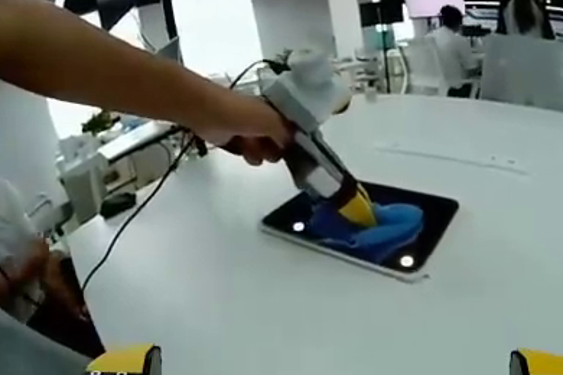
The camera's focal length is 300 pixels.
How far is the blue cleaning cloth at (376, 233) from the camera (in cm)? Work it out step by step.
True size: about 12.3 cm
Opposite edges: (312, 233), (419, 233)
Apparent size = 419 - 312 = 107 px
Depth = focal length * true size / apparent size = 300 * 12.3 / 107 = 34.5 cm
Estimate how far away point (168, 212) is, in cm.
52.2
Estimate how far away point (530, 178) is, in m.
0.398
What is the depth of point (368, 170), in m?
0.510
